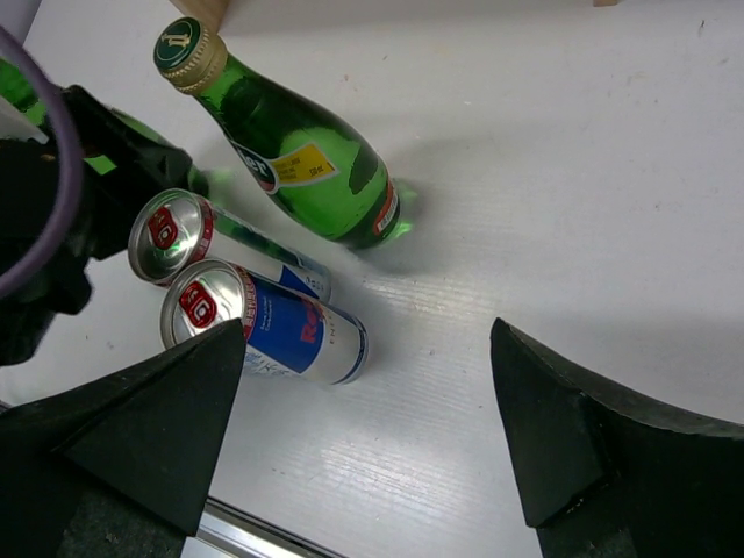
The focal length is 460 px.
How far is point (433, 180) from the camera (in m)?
0.33
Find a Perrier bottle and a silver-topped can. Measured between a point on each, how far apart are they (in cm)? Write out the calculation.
Perrier bottle: pixel (308, 159), depth ≈ 23.6 cm
Silver-topped can: pixel (298, 336), depth ≈ 23.9 cm
Offset across the image ≈ 9.2 cm
Depth offset = 23.9 − 23.6 = 0.3 cm
Total distance = √(offset across the image² + depth offset²) = √(9.2² + 0.3²) = 9.2 cm
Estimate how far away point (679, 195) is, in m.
0.26
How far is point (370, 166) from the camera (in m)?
0.28
